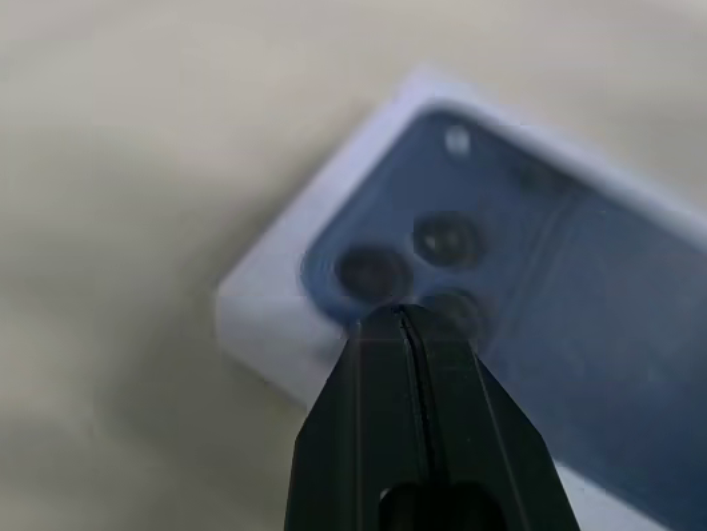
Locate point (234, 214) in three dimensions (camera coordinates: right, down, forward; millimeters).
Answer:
(-28, -12, 122)

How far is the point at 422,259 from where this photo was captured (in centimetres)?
11.1

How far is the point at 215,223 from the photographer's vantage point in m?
0.120

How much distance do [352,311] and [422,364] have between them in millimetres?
33

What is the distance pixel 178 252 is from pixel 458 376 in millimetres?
72

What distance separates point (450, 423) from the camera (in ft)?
0.201

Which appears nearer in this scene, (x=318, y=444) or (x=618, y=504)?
(x=318, y=444)

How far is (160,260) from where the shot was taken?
0.373 ft

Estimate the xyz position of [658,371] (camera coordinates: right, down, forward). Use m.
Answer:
(0.063, 0.022, 0.108)

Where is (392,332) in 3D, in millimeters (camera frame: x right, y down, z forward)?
(6, 10, 77)

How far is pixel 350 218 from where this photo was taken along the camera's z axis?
11.2 cm

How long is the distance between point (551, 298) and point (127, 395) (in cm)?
8.8

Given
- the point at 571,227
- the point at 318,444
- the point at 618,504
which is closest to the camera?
the point at 318,444

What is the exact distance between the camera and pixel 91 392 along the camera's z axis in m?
0.100

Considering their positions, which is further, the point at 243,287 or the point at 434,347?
the point at 243,287

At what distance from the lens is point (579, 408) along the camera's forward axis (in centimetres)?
9.9

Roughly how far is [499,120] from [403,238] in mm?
49

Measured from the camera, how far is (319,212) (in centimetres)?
11.1

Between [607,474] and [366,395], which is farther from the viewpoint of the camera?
[607,474]

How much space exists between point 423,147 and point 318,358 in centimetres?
5.8

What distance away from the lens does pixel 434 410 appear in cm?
6.3

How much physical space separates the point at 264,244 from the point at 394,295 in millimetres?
28

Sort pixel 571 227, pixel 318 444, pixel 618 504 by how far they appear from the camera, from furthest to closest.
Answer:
pixel 571 227 → pixel 618 504 → pixel 318 444
